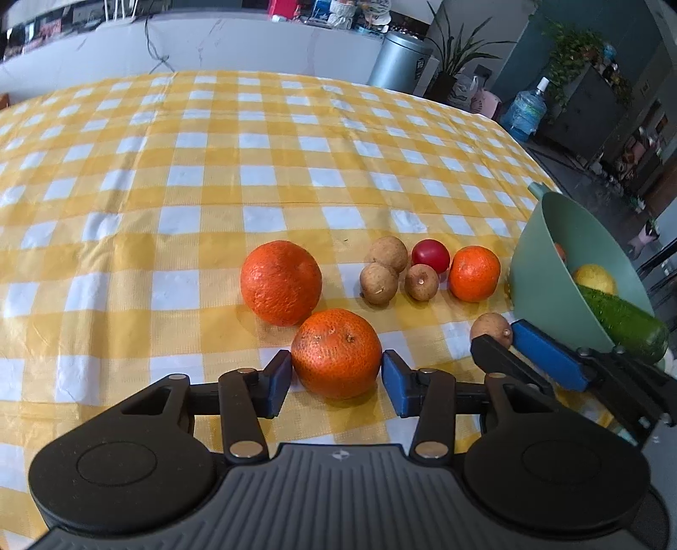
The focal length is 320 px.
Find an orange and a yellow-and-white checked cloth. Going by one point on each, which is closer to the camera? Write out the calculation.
Orange: pixel (280, 277), depth ~ 15.5 cm
Yellow-and-white checked cloth: pixel (139, 190), depth ~ 20.6 cm
Comparison: 15.5 < 20.6
Closer: orange
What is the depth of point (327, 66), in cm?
138.5
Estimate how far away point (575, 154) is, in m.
2.407
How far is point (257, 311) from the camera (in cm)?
16.0
